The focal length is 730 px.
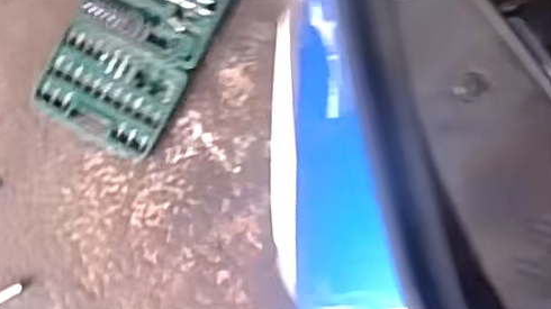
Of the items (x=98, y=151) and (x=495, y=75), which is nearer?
(x=495, y=75)

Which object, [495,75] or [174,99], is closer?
[495,75]

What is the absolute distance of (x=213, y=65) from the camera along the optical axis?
4.534 ft

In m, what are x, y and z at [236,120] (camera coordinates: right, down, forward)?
(-0.074, -0.062, 1.370)

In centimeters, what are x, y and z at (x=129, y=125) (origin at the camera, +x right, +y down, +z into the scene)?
(-27.7, -5.5, 137.3)

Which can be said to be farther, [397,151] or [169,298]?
[169,298]

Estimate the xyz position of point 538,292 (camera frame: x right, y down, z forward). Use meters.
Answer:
(0.164, 0.087, 0.466)

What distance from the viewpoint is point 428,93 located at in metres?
0.498

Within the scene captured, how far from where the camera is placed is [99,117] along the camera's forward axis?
4.542 ft

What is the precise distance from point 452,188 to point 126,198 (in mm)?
970

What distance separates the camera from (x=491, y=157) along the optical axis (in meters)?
0.482

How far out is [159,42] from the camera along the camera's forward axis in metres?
1.395

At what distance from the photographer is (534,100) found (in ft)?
1.575

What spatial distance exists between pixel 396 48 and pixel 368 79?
0.027 meters

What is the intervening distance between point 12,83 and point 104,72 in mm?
196

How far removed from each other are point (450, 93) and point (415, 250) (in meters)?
0.105

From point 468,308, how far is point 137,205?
0.973 m

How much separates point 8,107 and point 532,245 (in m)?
1.197

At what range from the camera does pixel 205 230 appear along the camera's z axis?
4.429ft

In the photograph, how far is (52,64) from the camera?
4.659 ft

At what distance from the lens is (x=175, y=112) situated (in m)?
1.389
